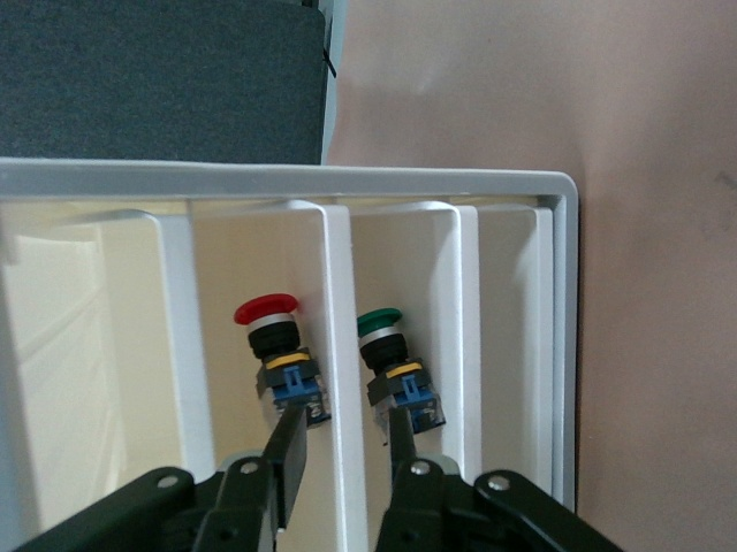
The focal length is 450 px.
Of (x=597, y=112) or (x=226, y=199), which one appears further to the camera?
(x=597, y=112)

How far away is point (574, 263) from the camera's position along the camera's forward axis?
0.873ft

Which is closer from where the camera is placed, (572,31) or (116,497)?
(116,497)

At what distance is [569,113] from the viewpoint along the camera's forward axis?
0.270 metres

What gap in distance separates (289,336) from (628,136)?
214mm

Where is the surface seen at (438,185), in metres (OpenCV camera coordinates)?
(0.032, -0.046, 0.217)

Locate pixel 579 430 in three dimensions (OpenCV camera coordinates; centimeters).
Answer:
(13.0, 9.4, 27.8)

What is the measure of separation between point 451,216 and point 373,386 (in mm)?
115

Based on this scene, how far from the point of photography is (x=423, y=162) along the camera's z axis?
42.0 cm

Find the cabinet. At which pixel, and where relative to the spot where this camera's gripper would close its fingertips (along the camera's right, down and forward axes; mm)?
(344,184), offset (-2, -105, 32)

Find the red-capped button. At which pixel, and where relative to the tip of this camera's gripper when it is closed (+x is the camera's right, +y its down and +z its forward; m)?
[278,362], offset (-0.039, -0.019, 0.071)

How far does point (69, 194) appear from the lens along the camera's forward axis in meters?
0.150

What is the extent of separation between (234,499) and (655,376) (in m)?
0.223

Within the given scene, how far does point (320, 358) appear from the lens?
231 millimetres

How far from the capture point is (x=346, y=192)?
19.7cm

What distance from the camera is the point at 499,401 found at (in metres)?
0.276

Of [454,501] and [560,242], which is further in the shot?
[560,242]

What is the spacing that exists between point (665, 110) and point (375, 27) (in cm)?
36.4

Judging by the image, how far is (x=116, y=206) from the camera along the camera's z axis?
0.166m

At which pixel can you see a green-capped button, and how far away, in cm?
(396,365), 26.3 cm
